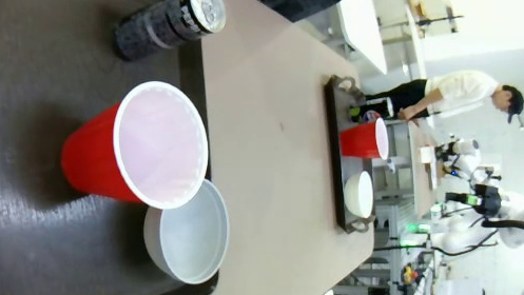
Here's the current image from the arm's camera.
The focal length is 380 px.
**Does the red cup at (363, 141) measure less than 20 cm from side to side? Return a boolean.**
True

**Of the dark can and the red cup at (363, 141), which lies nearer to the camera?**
The dark can

